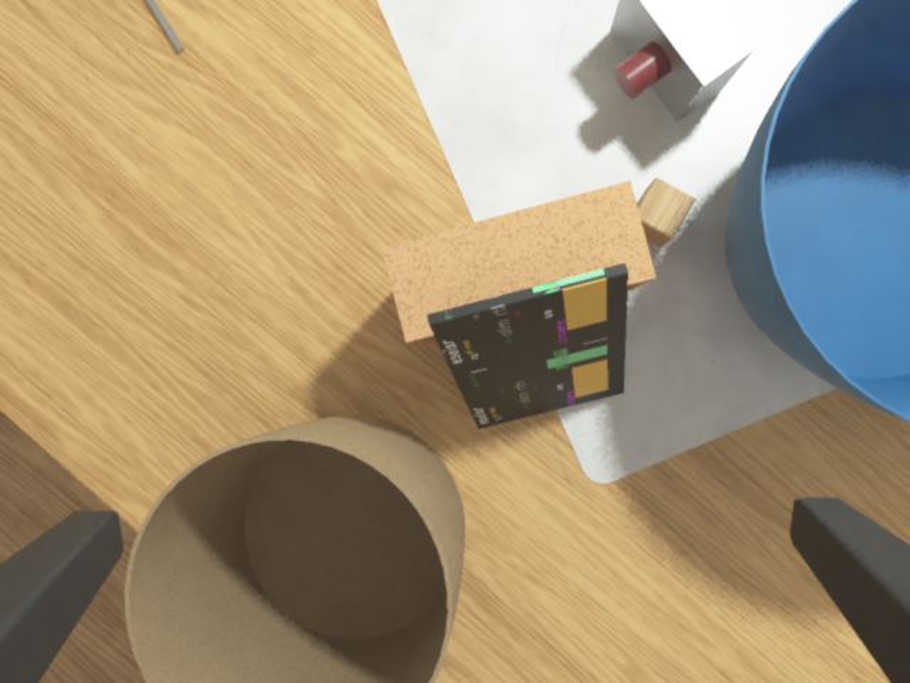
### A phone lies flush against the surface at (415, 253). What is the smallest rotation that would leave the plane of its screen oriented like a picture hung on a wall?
90 deg

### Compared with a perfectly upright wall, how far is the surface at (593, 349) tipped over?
26 deg

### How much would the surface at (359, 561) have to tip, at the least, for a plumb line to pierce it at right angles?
0 deg

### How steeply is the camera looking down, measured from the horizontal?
85 deg

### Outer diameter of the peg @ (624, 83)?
0.02 metres

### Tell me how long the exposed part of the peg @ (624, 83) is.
0.02 metres

